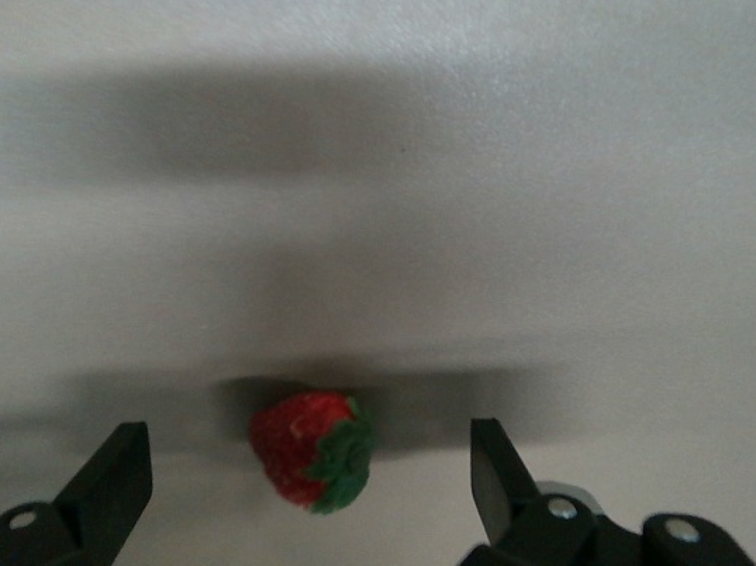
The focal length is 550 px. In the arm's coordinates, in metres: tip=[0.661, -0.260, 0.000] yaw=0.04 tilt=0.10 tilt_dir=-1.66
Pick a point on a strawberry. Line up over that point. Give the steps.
Strawberry: at (313, 439)
Where the gripper would land: (311, 428)
Gap right in the picture ≈ 0.001 m
Gap up in the picture ≈ 0.006 m, after correcting for the viewing angle (in raw pixels, the point is below the landing spot)
Picture right, in the arm's axes = (cos(yaw), sin(yaw)) = (cos(0.04), sin(0.04)) = (0.999, 0.040)
Picture up, in the arm's axes = (-sin(yaw), cos(yaw)) = (-0.040, 0.999)
Move = gap right * picture right + gap up * picture up = 0.001 * (0.999, 0.040) + 0.006 * (-0.040, 0.999) = (0.001, 0.006) m
New position = tip + move = (0.661, -0.260) + (0.001, 0.006) = (0.662, -0.254) m
Length of the move = sqrt(0.001^2 + 0.006^2) = 0.006 m
Lined up before the move (within 0.02 m)? 0.006 < 0.02, so yes
